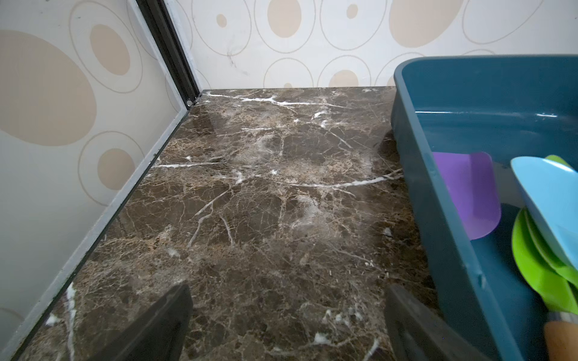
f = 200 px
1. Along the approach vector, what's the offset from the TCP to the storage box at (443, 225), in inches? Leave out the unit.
1.4
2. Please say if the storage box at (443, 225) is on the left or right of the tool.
right
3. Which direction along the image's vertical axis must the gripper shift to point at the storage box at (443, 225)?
up
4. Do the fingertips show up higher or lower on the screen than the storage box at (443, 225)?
lower
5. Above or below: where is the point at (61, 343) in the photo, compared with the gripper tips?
below
